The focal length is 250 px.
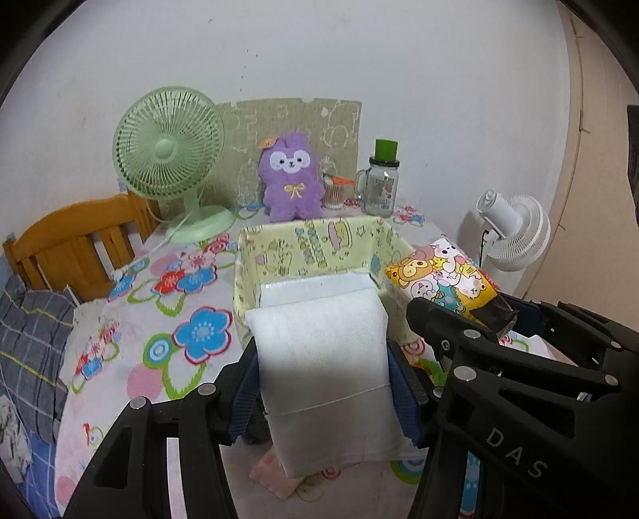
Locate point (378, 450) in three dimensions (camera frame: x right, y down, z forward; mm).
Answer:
(26, 81, 93)

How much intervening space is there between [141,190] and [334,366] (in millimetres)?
464

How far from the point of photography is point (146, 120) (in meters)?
0.263

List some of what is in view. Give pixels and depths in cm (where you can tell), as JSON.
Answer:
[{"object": "pale yellow fabric bin", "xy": [307, 243], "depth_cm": 32.4}, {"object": "wooden chair", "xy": [75, 243]}, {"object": "cartoon pack", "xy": [443, 279], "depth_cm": 12.6}, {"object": "cotton-swab cup", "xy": [333, 194], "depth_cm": 57.9}, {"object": "white soft pack", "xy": [323, 359], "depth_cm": 10.2}, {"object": "purple plush toy", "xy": [291, 180], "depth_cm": 49.7}]

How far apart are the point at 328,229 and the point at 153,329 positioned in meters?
0.283

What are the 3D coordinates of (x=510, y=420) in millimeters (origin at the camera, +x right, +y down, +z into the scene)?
(42, 32, 36)

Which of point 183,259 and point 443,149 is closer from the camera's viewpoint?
point 183,259

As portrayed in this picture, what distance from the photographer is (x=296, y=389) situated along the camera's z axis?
0.321 ft

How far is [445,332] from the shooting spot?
0.092 meters

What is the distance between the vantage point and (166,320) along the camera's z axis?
0.293 meters

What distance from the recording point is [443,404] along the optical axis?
5.7 centimetres

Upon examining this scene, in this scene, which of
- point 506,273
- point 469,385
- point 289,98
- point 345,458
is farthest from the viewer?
point 506,273

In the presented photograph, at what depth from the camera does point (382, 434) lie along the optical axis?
0.094 meters

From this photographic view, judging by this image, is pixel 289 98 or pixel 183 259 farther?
pixel 289 98

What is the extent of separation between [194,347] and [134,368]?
92 millimetres

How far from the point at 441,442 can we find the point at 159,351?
316mm

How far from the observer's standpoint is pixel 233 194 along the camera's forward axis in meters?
0.600

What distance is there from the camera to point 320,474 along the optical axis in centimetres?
16.4
